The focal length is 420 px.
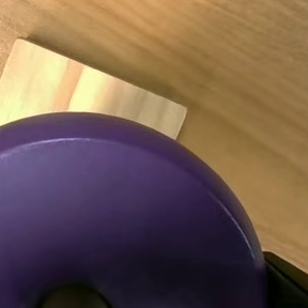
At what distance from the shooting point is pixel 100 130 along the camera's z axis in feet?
0.265

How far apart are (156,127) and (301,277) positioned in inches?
4.27

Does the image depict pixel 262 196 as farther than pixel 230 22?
Yes

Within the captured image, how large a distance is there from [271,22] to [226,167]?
2.94 inches

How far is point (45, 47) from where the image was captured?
188 mm

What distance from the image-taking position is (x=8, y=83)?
0.173m

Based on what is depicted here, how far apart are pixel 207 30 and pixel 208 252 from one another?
0.459 ft

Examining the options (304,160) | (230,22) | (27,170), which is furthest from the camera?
(304,160)

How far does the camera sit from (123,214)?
0.270 ft

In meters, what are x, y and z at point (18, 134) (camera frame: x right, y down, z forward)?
(-0.026, -0.004, 0.079)

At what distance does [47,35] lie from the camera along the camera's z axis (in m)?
0.187

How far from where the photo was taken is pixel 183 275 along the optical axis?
0.287 feet

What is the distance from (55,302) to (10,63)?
0.122m

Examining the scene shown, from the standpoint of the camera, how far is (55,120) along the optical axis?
8.2 cm

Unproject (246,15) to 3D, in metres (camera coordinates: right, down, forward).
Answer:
(0.043, -0.066, 0.204)

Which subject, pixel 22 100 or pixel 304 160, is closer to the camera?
pixel 22 100

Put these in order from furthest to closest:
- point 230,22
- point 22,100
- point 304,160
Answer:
1. point 304,160
2. point 230,22
3. point 22,100

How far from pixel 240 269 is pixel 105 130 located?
0.129 feet

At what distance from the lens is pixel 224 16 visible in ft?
0.663

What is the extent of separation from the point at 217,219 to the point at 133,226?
17 millimetres

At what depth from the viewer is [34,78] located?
0.571 feet

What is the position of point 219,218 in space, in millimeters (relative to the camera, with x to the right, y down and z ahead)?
(13, 13, 87)

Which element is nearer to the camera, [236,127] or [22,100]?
[22,100]
